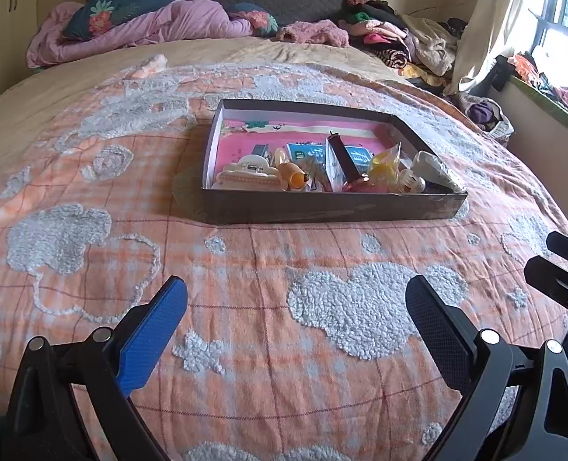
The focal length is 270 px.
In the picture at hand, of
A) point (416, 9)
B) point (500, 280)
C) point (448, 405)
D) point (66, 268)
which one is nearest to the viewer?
point (448, 405)

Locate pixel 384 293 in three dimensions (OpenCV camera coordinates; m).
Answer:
(0.086, 0.056, 0.218)

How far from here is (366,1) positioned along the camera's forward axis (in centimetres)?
136.0

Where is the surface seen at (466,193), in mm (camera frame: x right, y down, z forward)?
(217, -39, 266)

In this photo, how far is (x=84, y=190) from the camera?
25.0 cm

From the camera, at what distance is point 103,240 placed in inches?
8.07

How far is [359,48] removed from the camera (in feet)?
4.582

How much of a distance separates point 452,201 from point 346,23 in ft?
6.196

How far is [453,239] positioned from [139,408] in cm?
33.9

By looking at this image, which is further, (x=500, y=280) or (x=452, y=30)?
(x=452, y=30)

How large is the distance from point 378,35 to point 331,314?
173.0 cm

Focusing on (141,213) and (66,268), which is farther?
(141,213)

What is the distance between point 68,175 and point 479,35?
2.098 metres

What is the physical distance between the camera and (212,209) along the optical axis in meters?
0.232

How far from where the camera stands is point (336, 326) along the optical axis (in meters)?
0.192

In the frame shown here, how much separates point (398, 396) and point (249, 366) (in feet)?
0.362

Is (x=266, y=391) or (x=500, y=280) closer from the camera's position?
(x=266, y=391)

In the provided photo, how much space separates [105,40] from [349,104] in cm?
130.6

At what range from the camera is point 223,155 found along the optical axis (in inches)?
12.57

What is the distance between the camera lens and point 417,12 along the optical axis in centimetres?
151.1

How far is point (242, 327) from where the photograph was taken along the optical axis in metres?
0.182

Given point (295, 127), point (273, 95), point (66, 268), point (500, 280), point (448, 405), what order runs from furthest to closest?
point (273, 95), point (295, 127), point (500, 280), point (66, 268), point (448, 405)

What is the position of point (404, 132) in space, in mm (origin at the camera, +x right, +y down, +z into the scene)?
(199, -159, 392)
